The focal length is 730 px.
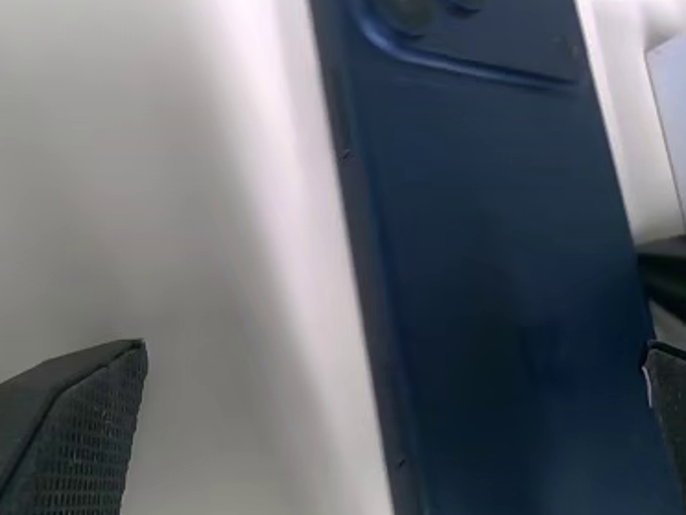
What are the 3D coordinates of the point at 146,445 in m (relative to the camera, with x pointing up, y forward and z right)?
(-0.025, 0.096, -0.027)

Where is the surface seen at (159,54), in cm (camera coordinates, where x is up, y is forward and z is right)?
(3.2, 11.6, -2.9)

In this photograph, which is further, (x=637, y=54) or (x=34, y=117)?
(x=637, y=54)

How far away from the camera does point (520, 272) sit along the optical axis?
137 millimetres

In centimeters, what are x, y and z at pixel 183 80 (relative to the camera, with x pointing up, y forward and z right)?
(2.8, 11.7, -2.5)

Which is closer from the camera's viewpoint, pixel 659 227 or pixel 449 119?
pixel 449 119

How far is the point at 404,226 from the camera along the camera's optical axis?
4.84 inches

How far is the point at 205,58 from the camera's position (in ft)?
0.397

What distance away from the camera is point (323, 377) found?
4.59 inches

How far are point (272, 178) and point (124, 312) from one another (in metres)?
0.035

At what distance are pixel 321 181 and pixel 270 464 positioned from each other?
0.049 meters

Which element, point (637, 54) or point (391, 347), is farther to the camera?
point (637, 54)

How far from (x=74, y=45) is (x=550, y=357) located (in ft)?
0.316

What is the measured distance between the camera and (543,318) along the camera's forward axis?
13.7cm

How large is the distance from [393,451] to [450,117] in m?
0.062

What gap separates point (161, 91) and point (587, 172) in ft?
0.307

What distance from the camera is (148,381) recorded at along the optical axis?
0.100 metres

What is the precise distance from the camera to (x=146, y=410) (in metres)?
0.098

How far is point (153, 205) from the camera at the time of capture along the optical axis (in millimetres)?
108

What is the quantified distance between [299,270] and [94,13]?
50 mm

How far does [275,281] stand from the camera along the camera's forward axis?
0.382 feet
